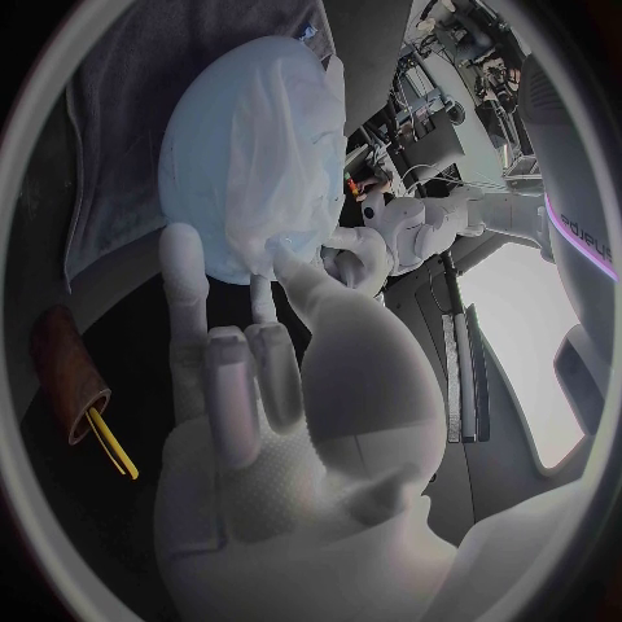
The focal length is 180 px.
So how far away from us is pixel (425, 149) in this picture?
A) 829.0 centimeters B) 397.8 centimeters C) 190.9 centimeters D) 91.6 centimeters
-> D
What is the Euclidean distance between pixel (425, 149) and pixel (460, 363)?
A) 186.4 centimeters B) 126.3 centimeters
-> B
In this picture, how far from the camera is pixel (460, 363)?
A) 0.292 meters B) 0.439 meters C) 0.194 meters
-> B
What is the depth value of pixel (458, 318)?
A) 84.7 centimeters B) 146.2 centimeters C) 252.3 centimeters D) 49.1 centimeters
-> D
